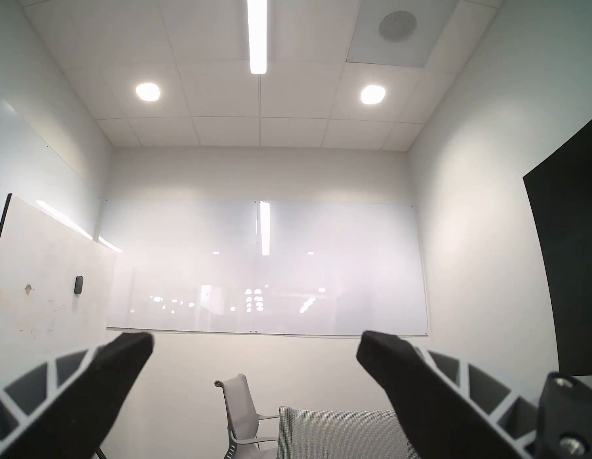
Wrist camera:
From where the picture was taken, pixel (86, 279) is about 80.0 in away.
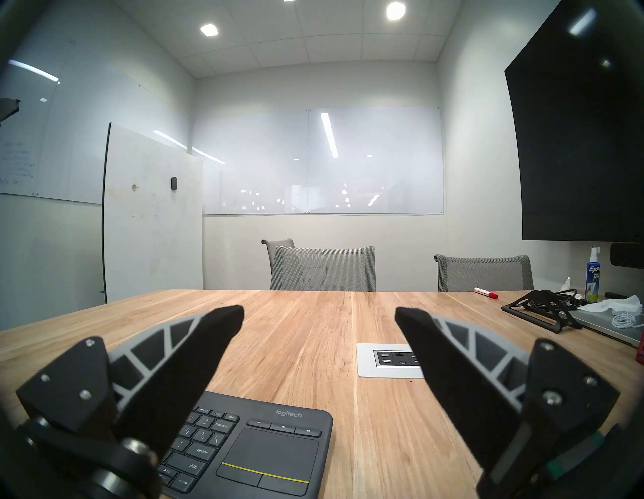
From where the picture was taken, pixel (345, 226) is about 104.2 in away.
